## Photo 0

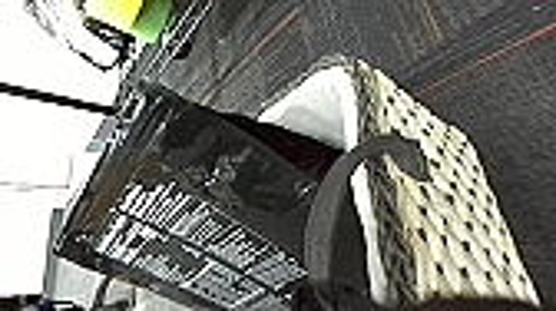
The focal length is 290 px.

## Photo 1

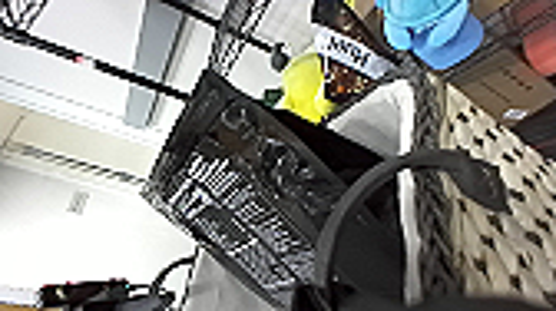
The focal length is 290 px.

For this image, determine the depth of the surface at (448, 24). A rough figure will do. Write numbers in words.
four hundred seventy-five millimetres
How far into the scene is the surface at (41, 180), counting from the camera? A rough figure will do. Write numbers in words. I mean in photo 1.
two thousand six hundred forty millimetres
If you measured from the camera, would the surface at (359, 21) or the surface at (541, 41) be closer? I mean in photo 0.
the surface at (541, 41)
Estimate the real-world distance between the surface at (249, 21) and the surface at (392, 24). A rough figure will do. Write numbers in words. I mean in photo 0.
four hundred nine millimetres
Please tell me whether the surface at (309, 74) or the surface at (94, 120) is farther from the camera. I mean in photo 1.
the surface at (94, 120)
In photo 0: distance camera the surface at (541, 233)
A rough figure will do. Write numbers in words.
two hundred seventy millimetres
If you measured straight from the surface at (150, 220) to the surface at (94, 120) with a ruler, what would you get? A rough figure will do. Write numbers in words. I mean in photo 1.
one thousand seven hundred thirty-five millimetres
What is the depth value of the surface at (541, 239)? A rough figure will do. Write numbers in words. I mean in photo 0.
two hundred seventy millimetres
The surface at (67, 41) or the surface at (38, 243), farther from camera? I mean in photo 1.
the surface at (38, 243)
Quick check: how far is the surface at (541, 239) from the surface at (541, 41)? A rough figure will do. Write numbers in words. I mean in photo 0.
one hundred ninety-six millimetres
